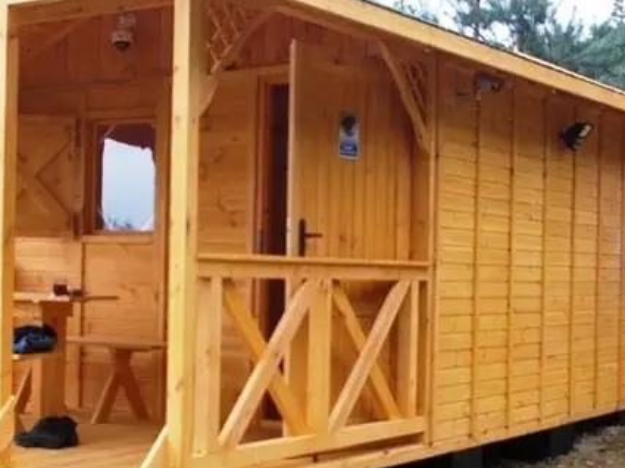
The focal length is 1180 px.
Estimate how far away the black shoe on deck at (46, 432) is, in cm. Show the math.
Opposite edges: (14, 439), (78, 434)
True size: about 30.1 cm
Apparent size = sqrt((78 - 14)^2 + (439 - 434)^2) = 64 px
Distance = focal length * true size / apparent size = 1180 * 30.1 / 64 = 555.0 cm
